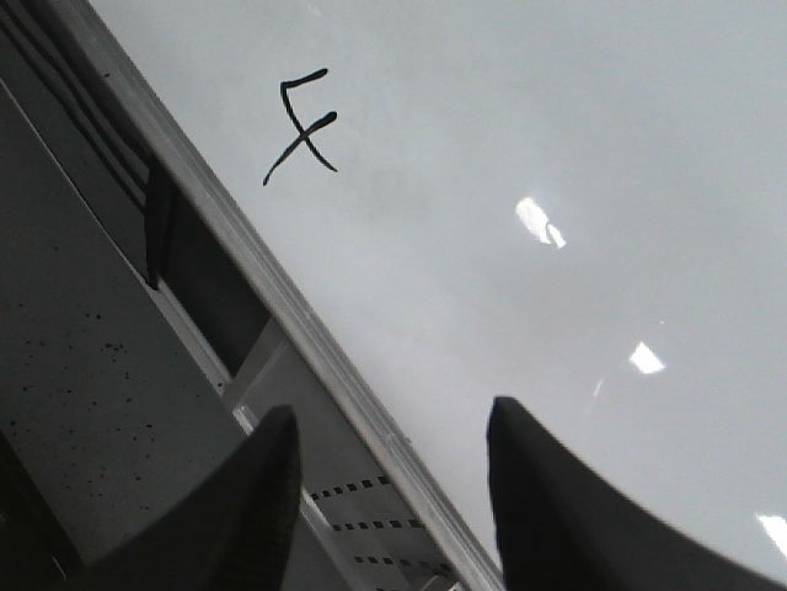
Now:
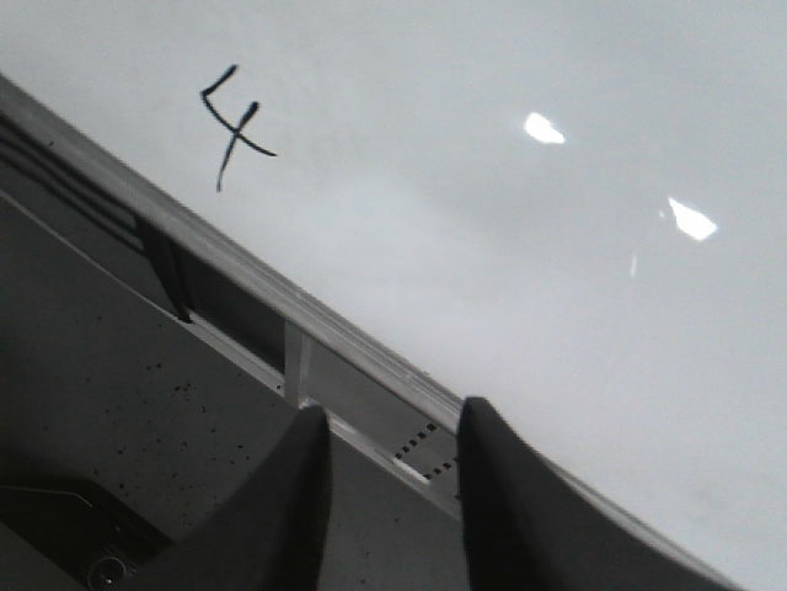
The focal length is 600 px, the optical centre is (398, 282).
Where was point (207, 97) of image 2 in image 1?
[286, 90]
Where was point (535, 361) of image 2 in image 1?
hidden
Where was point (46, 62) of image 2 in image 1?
out of view
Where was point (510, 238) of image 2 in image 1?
[544, 336]
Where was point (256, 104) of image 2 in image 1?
[334, 114]
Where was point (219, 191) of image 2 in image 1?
[264, 185]
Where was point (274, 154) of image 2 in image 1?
[335, 169]
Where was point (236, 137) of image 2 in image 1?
[302, 139]
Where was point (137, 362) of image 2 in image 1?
[76, 305]
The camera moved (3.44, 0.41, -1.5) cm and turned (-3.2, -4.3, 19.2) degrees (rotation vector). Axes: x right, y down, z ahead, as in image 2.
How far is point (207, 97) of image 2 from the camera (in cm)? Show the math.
Match in image 1: (286, 90)
Lens distortion: small
Corrected for the turn = (286, 90) rotated by (3.2, 4.3, -19.2) degrees = (267, 97)
Disparity in x = 267 - 207 = 60 px
Pixels from centre = 267 - 398 = -131 px
Depth = (focal length * move right - pixels from centre * move ahead) / disparity = (600 * 3.44 - (-131) * (-1.5)) / 60 = (2064 - 196.5) / 60 = 1867.5 / 60 = 31.1 cm
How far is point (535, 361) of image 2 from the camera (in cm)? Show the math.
Match in image 1: hidden, so can't triangulate
Estimated depth ≈ 29.4 cm
